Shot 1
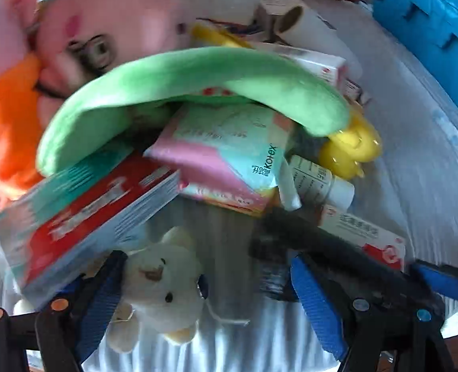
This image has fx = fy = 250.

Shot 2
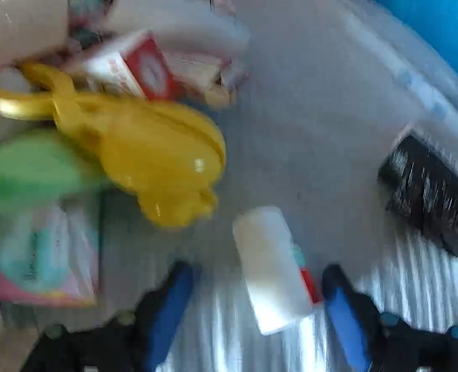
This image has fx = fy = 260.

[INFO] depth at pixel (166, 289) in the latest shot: 0.097 m
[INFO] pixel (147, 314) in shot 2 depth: 0.080 m
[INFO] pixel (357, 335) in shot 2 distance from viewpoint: 0.067 m
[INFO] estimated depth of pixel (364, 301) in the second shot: 0.079 m
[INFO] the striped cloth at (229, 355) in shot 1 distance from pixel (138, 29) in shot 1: 0.208 m
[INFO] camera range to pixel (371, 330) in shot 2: 0.065 m
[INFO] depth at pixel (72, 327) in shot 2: 0.104 m
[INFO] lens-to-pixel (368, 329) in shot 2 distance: 0.065 m
